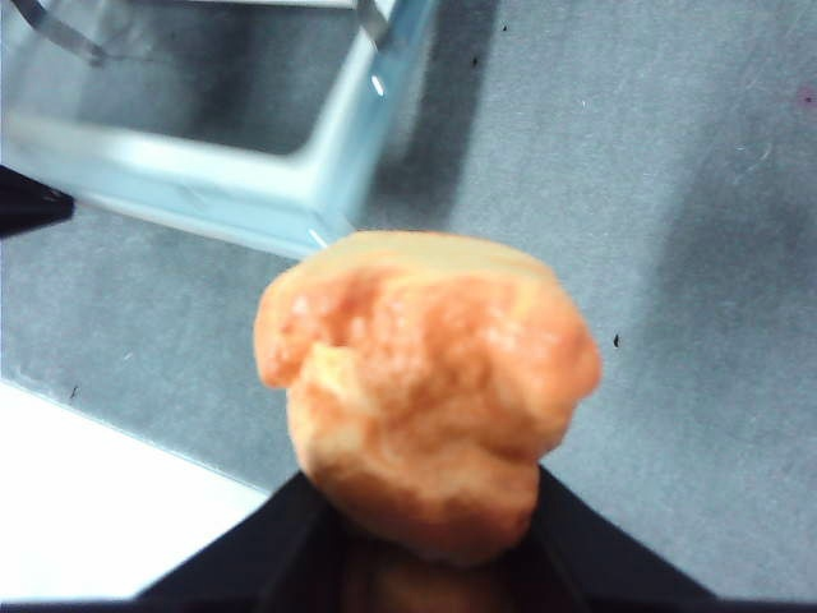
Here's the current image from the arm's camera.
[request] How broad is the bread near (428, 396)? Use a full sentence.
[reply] The bread near (428, 396) is approximately 46 millimetres in width.
